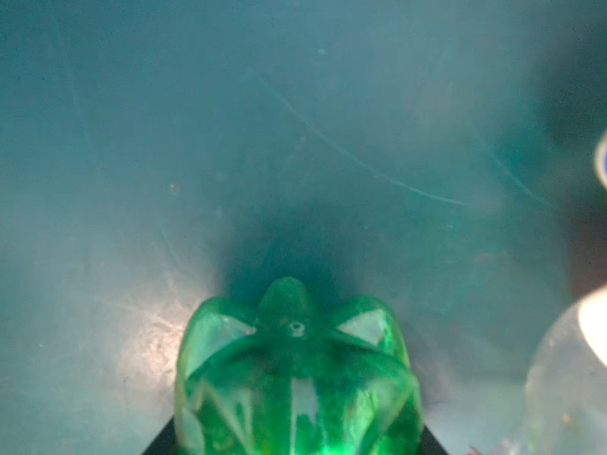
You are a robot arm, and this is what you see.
| lens-to-point (346, 280) distance | 0.092 metres |
| depth at point (494, 189) | 0.095 metres |
| range to point (532, 110) | 0.093 metres |
| more distant: point (34, 117) or point (505, 204) | point (505, 204) |
| point (3, 193) vs point (519, 246) nearer | point (3, 193) |
| line length point (532, 110) to point (519, 246) | 0.044 metres |
| distance between point (505, 204) and point (494, 189) | 0.007 metres |
